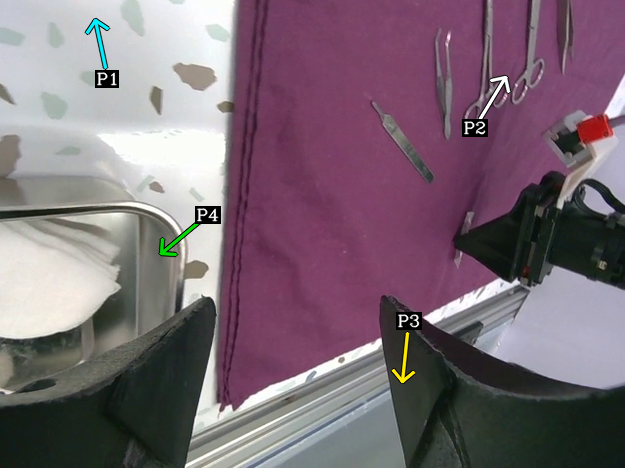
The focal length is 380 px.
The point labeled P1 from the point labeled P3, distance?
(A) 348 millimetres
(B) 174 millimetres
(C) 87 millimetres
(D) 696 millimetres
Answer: B
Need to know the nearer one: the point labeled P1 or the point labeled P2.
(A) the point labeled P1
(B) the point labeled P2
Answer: A
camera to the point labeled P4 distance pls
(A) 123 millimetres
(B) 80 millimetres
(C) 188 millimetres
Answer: C
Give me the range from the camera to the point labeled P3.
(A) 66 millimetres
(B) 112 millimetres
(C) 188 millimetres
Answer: B
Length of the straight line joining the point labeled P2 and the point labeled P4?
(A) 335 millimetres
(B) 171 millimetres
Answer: A
